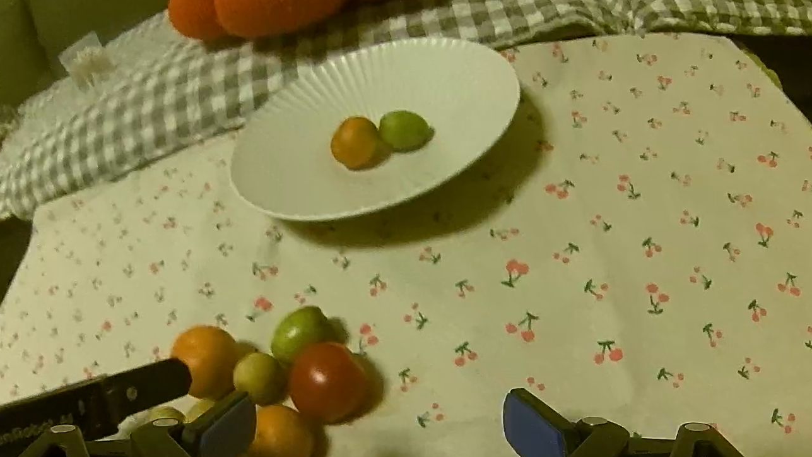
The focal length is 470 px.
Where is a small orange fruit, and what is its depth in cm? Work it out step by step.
Pixel: (356, 141)
Endpoints: (342, 122), (370, 167)
Apparent size = √((370 - 342)² + (167 - 122)²) = 53 px
Physical size ≈ 3.8 cm
Depth = focal length · physical size / apparent size = 470 · 3.8 / 53 = 33.7 cm
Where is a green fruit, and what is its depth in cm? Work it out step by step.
Pixel: (303, 332)
Endpoints: (270, 349), (328, 319)
Apparent size = √((328 - 270)² + (349 - 319)²) = 65 px
Physical size ≈ 3.6 cm
Depth = focal length · physical size / apparent size = 470 · 3.6 / 65 = 26.0 cm
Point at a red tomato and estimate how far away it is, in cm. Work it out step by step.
Pixel: (327, 382)
Endpoints: (313, 343), (346, 420)
Apparent size = √((346 - 313)² + (420 - 343)²) = 84 px
Physical size ≈ 4.0 cm
Depth = focal length · physical size / apparent size = 470 · 4.0 / 84 = 22.4 cm
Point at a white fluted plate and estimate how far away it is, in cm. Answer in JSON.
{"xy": [431, 69], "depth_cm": 34.8}
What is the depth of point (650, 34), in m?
0.316
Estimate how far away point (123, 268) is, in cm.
36.6
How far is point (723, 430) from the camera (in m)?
0.158
